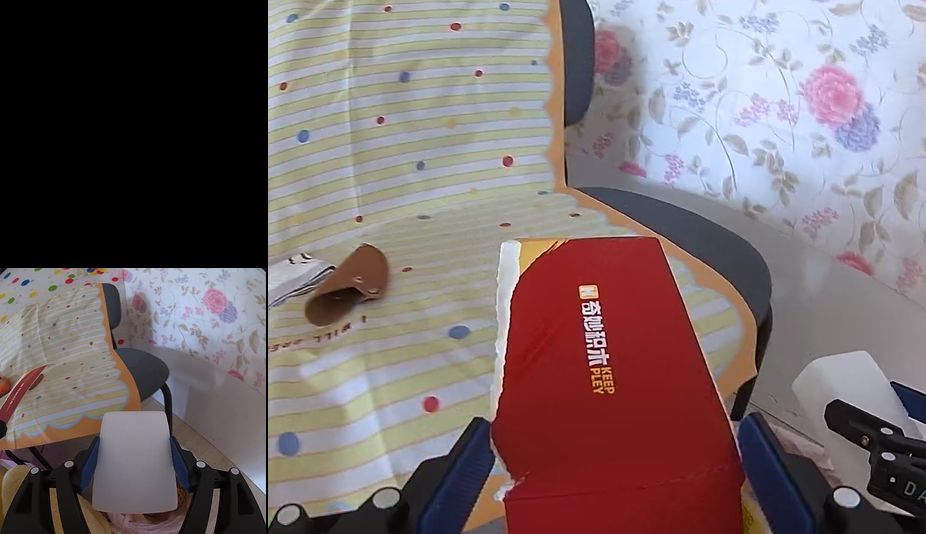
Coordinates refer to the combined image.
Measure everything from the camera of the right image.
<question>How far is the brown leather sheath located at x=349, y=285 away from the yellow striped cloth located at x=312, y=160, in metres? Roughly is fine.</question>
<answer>0.22 metres</answer>
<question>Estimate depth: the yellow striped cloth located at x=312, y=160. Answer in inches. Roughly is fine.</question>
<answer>13 inches</answer>
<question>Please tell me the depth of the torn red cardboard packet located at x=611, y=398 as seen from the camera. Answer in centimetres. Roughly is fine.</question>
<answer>12 centimetres</answer>
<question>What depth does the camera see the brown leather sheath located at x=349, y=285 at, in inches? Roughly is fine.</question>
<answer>9 inches</answer>
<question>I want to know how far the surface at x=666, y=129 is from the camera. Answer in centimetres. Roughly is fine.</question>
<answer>72 centimetres</answer>
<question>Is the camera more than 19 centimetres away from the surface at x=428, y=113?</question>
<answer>yes</answer>
